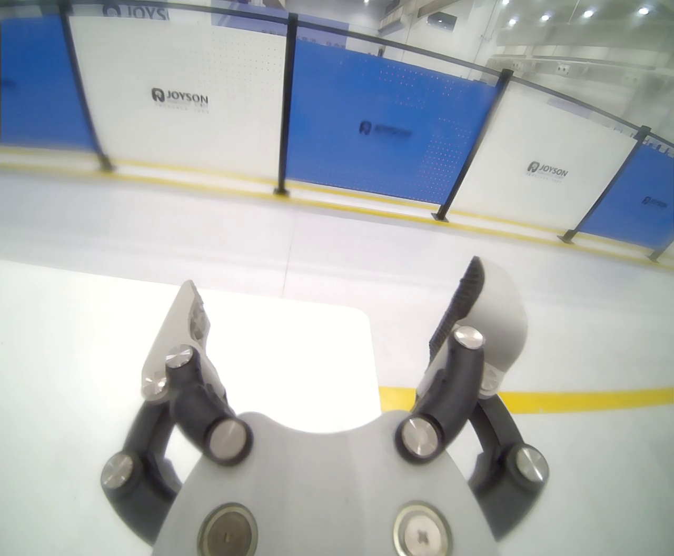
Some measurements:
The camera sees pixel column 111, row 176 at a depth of 1855 mm.
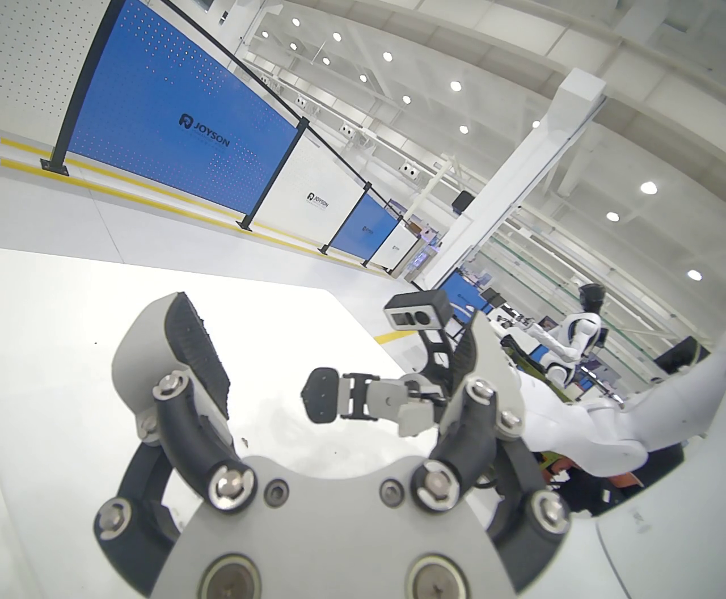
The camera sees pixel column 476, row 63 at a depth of 6209 mm.
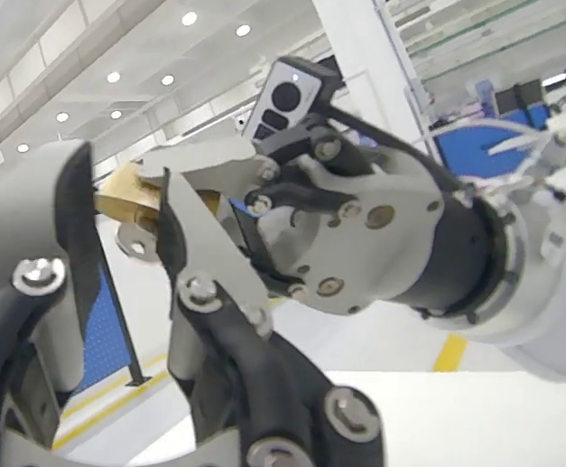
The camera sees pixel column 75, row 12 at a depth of 7464 mm.
